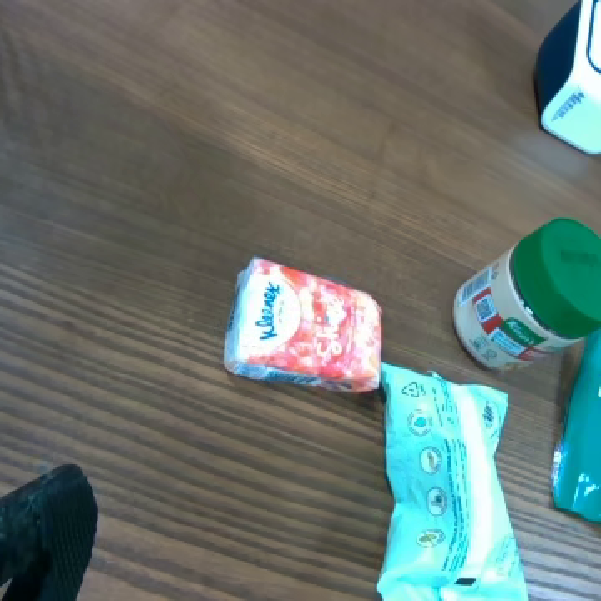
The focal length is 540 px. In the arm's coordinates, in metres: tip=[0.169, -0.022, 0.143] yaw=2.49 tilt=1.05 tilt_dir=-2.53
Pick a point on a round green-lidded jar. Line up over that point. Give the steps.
Round green-lidded jar: pixel (541, 292)
Going straight down, the gripper lands at: (181, 556)
Gap right in the picture ≈ 0.147 m
Gap up in the picture ≈ 0.129 m
Picture right, in the arm's axes = (cos(yaw), sin(yaw)) = (cos(2.49), sin(2.49)) = (-0.795, 0.606)
Picture up, in the arm's axes = (-sin(yaw), cos(yaw)) = (-0.606, -0.795)
Move = gap right × picture right + gap up × picture up = 0.147 × (-0.795, 0.606) + 0.129 × (-0.606, -0.795) = (-0.195, -0.013) m
New position = tip + move = (0.169, -0.022) + (-0.195, -0.013) = (-0.026, -0.035) m
Length of the move = √((-0.195)² + (-0.013)²) = 0.195 m
Lined up before the move (within 0.02 m)? 0.195 ≥ 0.02, so no
